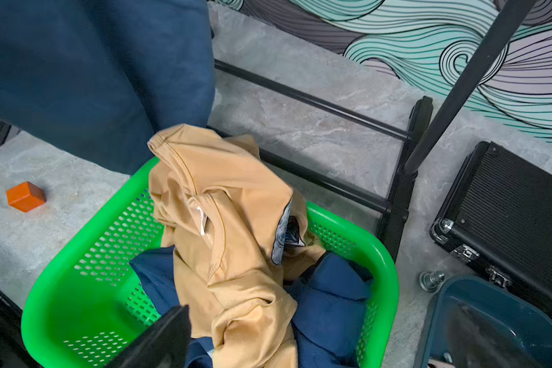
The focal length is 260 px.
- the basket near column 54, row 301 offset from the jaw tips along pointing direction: 5 in
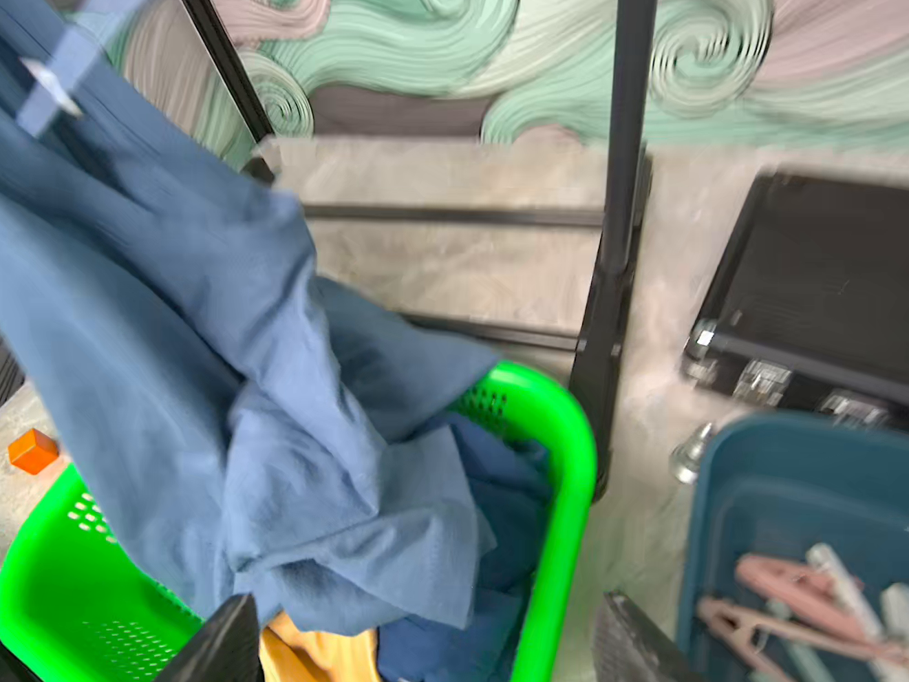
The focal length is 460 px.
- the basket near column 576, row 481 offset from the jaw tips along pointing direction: 6 in
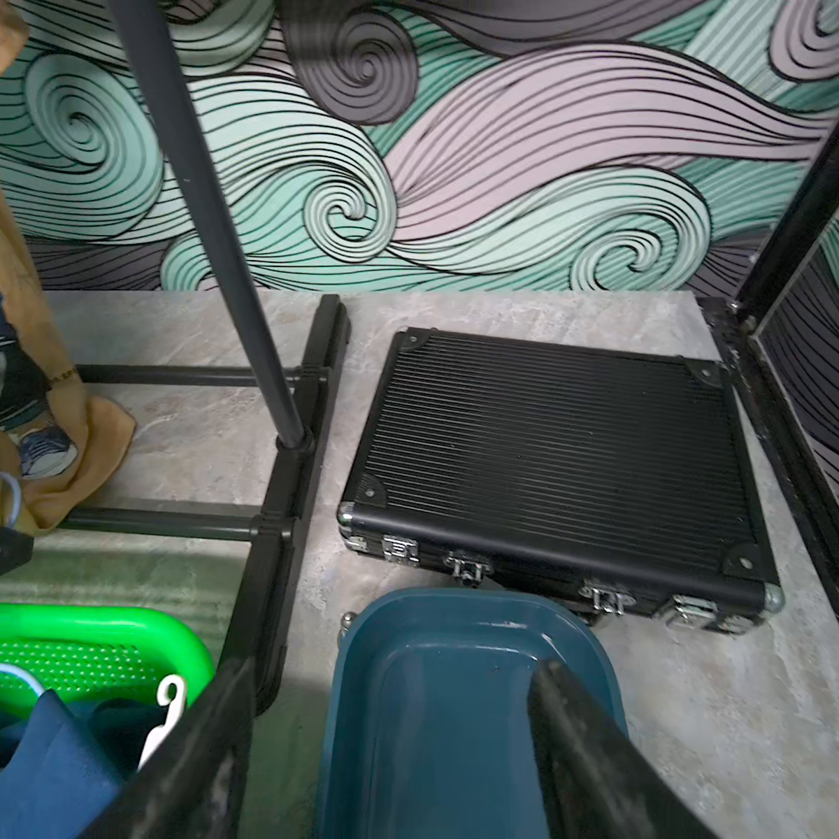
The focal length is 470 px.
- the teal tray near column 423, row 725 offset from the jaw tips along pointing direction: 5 in
